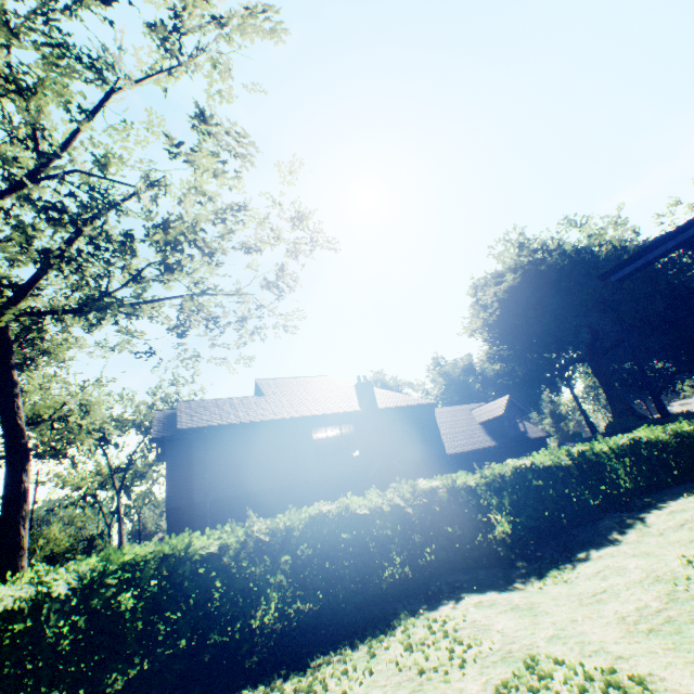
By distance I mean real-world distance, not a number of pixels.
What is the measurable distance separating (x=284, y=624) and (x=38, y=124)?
38.6ft

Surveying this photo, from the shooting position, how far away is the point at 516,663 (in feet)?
14.9

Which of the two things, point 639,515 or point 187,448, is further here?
point 187,448

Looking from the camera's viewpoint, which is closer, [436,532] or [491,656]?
[491,656]

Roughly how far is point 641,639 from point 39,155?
41.9ft

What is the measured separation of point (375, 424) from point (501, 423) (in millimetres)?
11575

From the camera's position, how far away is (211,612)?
7.09 meters

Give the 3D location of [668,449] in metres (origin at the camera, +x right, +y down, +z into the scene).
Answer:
(15.00, 4.78, 16.19)

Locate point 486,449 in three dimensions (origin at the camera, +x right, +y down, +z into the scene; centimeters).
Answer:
(956, 703, 2380)

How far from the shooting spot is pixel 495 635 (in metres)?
5.40

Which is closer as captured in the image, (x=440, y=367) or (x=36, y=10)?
(x=36, y=10)

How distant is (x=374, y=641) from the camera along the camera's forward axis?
239 inches

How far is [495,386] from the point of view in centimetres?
6594

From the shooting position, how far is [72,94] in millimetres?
6418

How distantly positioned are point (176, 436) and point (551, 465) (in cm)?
1625

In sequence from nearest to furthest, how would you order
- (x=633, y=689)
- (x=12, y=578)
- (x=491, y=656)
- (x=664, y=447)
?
(x=633, y=689)
(x=491, y=656)
(x=12, y=578)
(x=664, y=447)

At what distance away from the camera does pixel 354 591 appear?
8.45 meters

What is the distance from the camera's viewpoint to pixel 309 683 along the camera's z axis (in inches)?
205

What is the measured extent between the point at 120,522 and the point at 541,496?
38695 millimetres

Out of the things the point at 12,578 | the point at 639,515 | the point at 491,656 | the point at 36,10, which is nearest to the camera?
the point at 491,656

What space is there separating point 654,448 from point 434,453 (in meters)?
10.9

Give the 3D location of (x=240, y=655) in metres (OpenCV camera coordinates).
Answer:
(-2.17, 6.28, 7.06)

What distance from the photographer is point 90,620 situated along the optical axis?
250 inches
